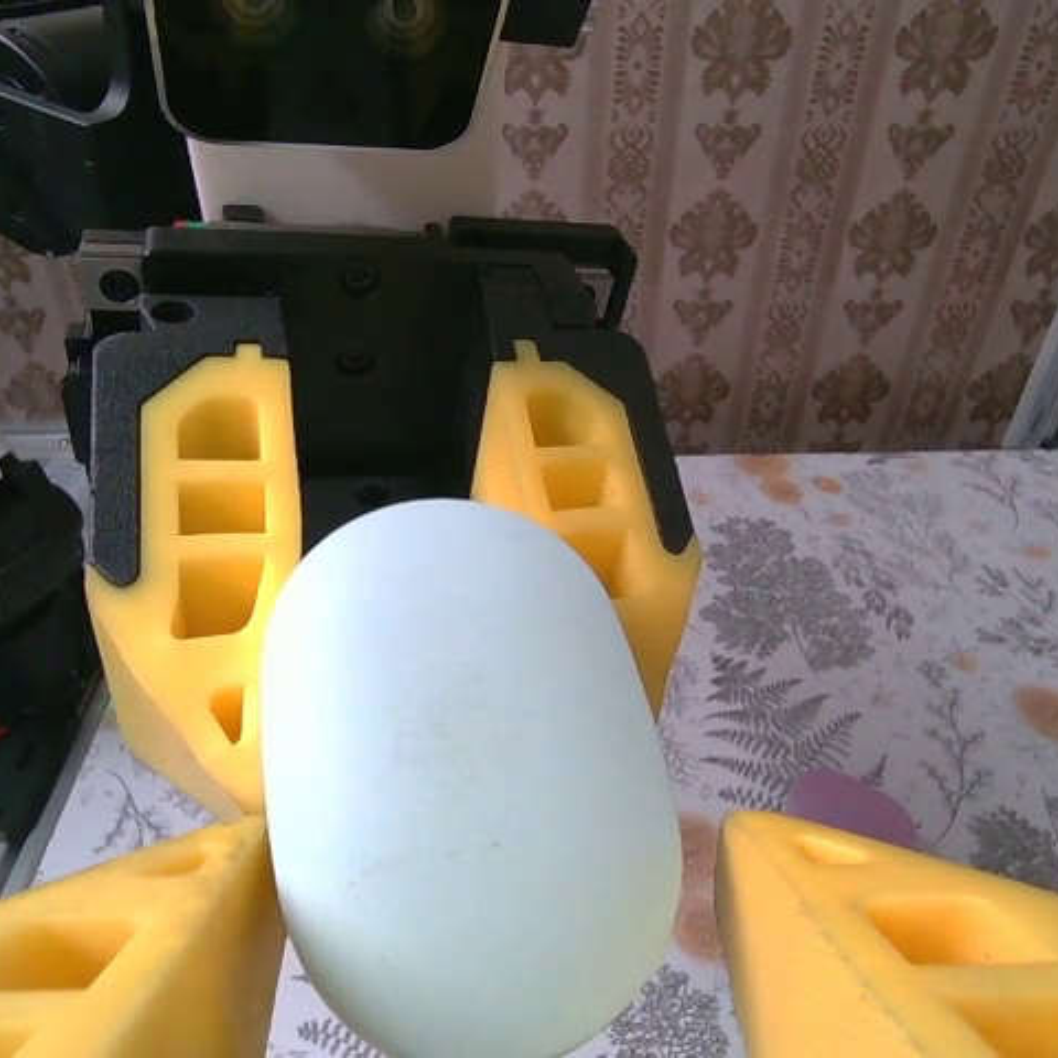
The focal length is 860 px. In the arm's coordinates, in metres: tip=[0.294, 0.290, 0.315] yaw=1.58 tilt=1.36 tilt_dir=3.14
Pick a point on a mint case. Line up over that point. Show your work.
Mint case: pixel (466, 772)
Going straight down, the gripper lands at: (504, 856)
Offset right in the image: about -0.004 m
Offset up in the image: about -0.002 m
Image right, in the arm's axes = (cos(yaw), sin(yaw)) = (cos(1.58), sin(1.58)) = (-0.009, 1.000)
Image up, in the arm's axes = (-sin(yaw), cos(yaw)) = (-1.000, -0.009)
Move = offset right * image right + offset up * image up = -0.004 * (-0.009, 1.000) + (-0.002) * (-1.000, -0.009) = (0.002, -0.004) m
Goal = tip + move = (0.294, 0.290) + (0.002, -0.004) = (0.296, 0.286) m
Length of the move = sqrt(0.002^2 + (-0.004)^2) = 0.004 m
Already lined up (within 0.02 m)? 0.004 < 0.02, so yes
